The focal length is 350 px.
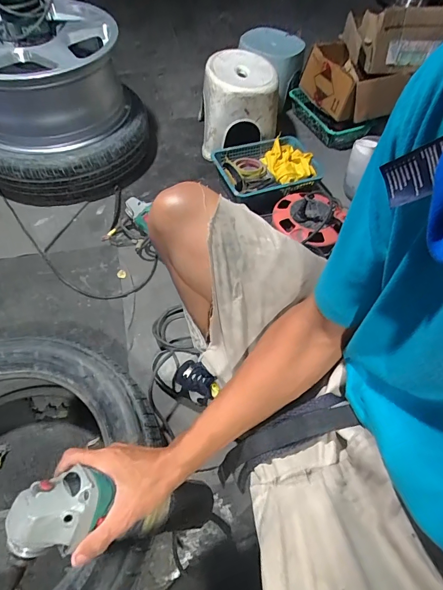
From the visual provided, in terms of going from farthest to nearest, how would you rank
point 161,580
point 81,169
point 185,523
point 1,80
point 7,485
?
point 81,169 > point 1,80 > point 7,485 > point 161,580 > point 185,523

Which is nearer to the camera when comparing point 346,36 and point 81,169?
point 81,169

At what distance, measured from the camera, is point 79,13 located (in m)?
1.013

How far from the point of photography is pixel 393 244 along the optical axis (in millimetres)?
279

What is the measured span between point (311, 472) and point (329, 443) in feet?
0.124

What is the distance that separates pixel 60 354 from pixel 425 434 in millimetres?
580

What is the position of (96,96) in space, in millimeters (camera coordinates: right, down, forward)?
(-343, -543, 966)

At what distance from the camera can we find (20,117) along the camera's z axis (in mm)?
917

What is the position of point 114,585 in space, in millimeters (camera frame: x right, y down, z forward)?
(-143, 390, 475)

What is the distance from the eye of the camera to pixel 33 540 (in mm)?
347

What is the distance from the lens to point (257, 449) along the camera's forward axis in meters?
0.413

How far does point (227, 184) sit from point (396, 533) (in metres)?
0.888

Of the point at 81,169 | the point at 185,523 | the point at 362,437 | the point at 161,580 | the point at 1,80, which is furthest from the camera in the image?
the point at 81,169

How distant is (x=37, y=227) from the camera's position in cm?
103.7

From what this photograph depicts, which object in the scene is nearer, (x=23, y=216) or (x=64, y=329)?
(x=64, y=329)

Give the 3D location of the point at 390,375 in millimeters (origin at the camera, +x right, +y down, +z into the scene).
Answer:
(159, 76, 333)

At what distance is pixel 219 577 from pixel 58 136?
3.582 feet

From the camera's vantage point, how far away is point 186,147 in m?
1.216

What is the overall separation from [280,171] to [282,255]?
721mm

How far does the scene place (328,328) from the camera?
40.3cm

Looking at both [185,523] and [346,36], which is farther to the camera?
[346,36]

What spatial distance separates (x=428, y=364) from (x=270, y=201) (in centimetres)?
82.4

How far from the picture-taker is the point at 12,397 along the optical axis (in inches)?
29.03
